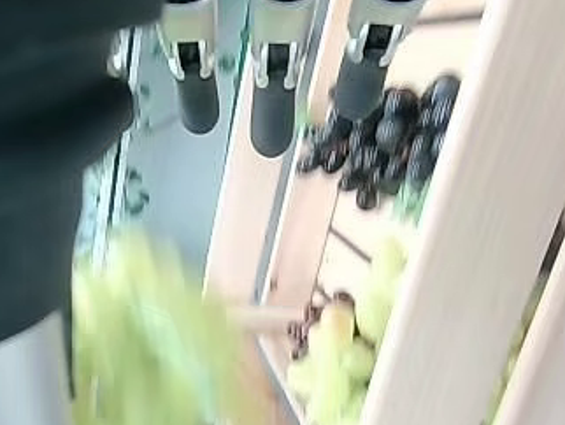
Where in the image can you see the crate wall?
[506, 292]

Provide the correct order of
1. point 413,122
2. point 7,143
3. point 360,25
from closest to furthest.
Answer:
point 7,143 → point 360,25 → point 413,122

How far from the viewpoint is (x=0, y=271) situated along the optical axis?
56 millimetres

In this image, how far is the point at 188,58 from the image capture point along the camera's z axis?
0.521 feet

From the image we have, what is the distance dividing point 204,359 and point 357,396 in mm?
172

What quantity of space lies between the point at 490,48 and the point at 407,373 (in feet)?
0.449

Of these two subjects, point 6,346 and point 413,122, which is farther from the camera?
point 413,122

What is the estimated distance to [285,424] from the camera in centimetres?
49.0

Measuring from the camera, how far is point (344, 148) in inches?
19.87

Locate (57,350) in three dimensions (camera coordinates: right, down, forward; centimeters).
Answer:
(-2.8, 1.7, 6.6)

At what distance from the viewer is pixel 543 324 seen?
0.263 m

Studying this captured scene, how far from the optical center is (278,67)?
15.6 cm

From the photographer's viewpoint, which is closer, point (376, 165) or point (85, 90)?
point (85, 90)

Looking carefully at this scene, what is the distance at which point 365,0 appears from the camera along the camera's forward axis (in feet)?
0.448

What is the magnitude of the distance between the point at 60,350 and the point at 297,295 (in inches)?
23.88

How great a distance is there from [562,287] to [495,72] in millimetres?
101

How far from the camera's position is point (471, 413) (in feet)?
0.890

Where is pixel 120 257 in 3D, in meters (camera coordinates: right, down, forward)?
(-0.056, 0.016, 0.186)
